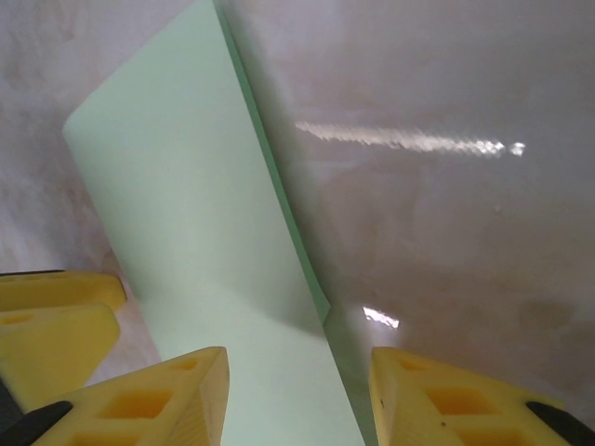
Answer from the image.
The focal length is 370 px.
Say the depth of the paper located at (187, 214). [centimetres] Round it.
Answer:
about 13 centimetres
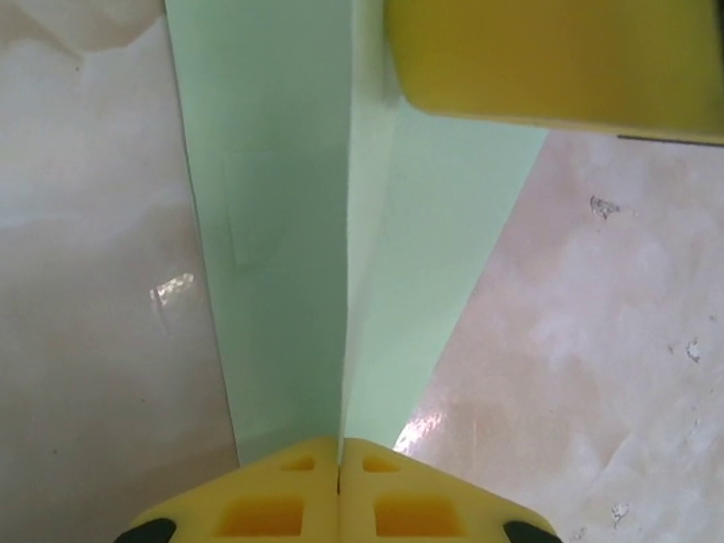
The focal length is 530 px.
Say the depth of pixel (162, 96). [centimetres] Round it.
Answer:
about 9 centimetres
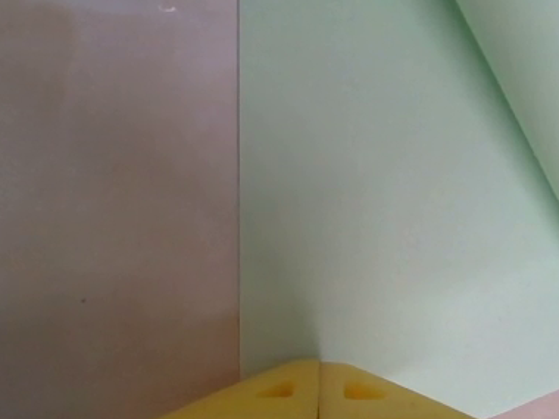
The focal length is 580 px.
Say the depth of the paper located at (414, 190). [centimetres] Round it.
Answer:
about 9 centimetres
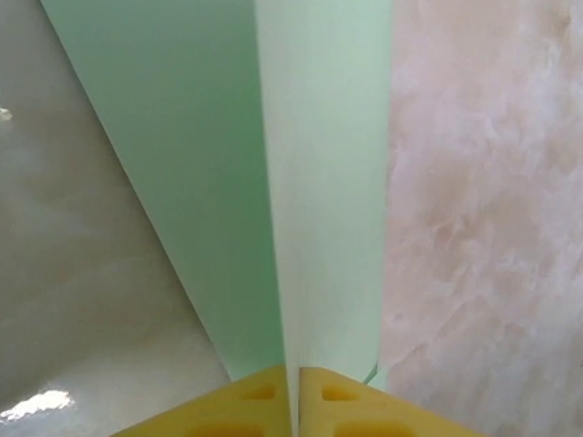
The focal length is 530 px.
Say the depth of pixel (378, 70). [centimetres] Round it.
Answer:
about 13 centimetres
